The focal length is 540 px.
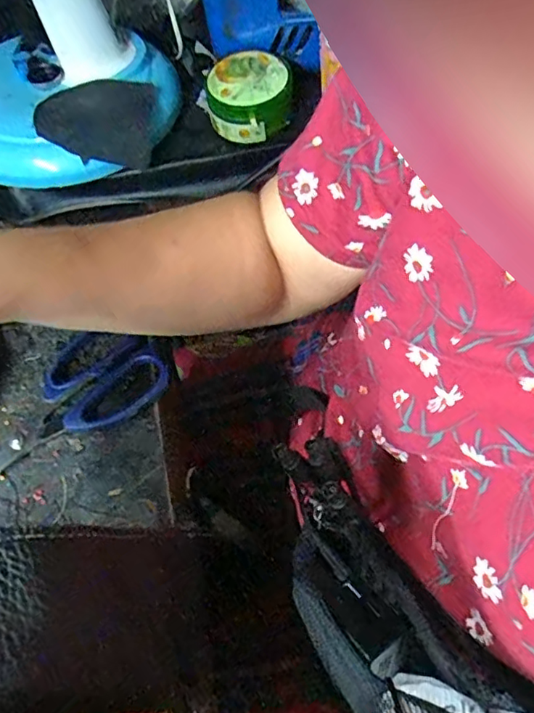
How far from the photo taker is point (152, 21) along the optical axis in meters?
0.758

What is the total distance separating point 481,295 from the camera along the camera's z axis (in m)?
0.234

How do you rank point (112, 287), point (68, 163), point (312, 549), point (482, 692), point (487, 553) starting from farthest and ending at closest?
1. point (68, 163)
2. point (312, 549)
3. point (482, 692)
4. point (112, 287)
5. point (487, 553)

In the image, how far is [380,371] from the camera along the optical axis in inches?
12.24

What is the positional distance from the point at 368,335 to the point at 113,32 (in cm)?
62.5

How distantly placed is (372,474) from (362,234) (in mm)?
153

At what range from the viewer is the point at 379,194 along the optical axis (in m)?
0.275

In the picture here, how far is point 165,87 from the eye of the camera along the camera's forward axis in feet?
2.217

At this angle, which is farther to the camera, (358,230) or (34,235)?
(358,230)

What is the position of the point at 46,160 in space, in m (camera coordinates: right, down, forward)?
(-0.256, -0.227, 0.627)

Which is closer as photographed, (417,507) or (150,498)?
(417,507)

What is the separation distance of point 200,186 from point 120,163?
9.9 cm

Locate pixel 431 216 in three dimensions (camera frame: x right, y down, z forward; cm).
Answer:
(7.6, -6.4, 24.9)

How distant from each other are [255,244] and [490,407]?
18.4cm

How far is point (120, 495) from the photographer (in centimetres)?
35.0

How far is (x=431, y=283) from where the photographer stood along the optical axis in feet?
0.858

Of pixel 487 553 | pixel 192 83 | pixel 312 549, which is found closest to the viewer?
pixel 487 553

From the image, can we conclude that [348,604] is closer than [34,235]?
No

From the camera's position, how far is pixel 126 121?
2.172 feet

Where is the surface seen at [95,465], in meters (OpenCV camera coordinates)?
(-0.114, 0.073, 0.361)

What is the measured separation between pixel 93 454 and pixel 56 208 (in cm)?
42.3

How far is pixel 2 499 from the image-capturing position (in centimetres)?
35.3

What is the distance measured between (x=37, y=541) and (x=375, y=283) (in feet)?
0.693
